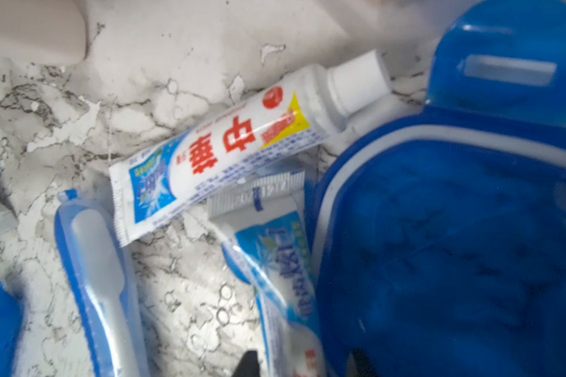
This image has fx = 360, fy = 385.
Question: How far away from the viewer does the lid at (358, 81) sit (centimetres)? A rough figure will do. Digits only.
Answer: 9

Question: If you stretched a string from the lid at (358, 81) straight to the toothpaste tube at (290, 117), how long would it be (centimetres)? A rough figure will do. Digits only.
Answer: 2

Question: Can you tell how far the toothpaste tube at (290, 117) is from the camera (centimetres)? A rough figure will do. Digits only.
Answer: 9

